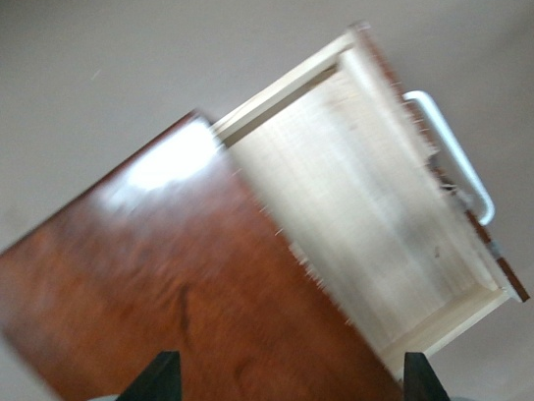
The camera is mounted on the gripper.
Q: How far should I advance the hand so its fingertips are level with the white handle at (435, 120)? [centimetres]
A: 25.1 centimetres
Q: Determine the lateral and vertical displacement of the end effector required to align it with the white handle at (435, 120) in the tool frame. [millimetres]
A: 135 millimetres to the right / 143 millimetres up
